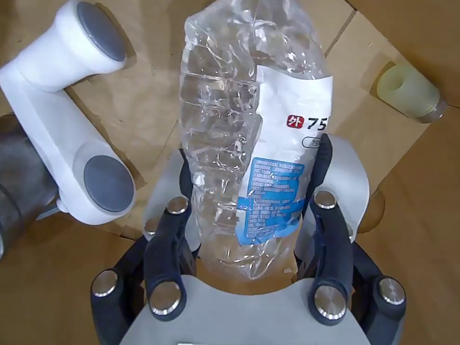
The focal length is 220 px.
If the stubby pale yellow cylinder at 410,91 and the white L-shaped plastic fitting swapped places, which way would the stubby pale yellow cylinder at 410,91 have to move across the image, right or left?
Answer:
left
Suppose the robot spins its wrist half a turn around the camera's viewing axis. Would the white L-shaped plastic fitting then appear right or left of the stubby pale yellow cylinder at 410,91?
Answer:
right
